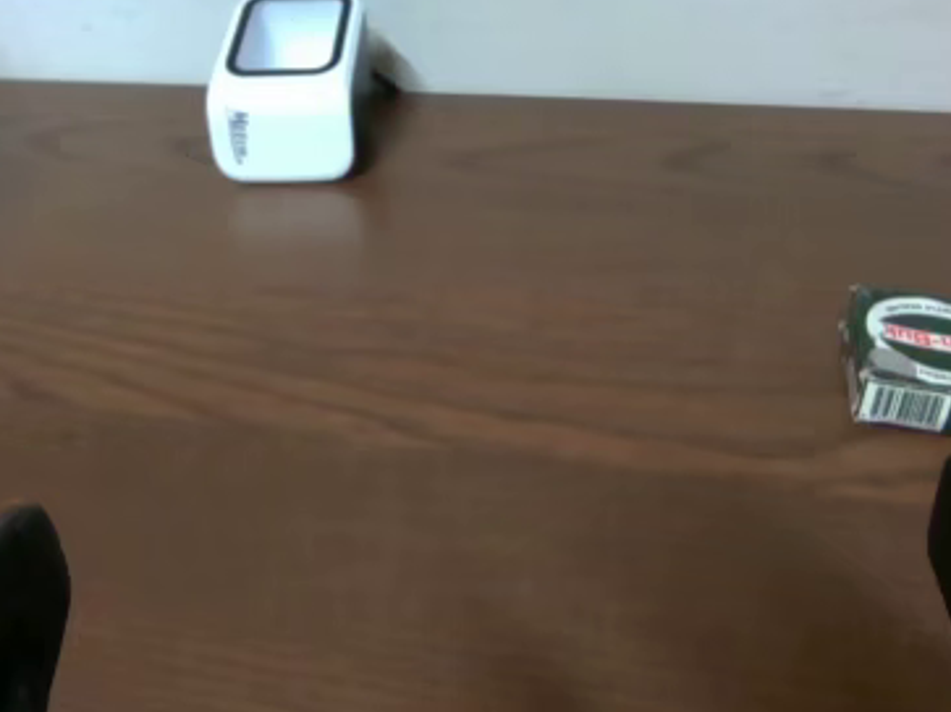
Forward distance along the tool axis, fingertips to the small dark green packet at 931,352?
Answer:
Around 8.5 inches forward.
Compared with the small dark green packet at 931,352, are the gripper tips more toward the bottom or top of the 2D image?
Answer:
The gripper tips are nearer the bottom of the 2D image than the small dark green packet at 931,352.
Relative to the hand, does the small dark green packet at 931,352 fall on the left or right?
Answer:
Pretty sure it's right.
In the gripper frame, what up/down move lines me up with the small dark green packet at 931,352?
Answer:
Shift 4.1 inches down.
